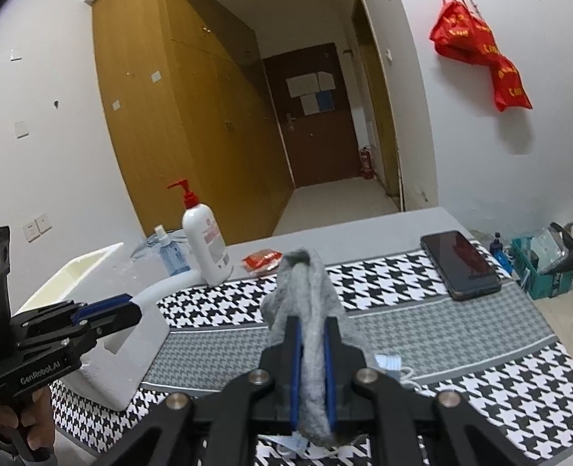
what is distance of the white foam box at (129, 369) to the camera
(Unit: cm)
That's 28.1 cm.

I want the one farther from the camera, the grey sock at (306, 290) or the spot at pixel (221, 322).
The farther one is the spot at pixel (221, 322).

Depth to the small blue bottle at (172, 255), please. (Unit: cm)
52.0 cm, roughly.

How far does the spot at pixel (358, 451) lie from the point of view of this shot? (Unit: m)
0.160 m from the camera.

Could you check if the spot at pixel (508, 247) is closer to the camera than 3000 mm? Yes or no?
yes

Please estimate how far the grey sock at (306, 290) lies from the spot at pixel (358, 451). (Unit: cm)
Somewhere around 16.3 cm.

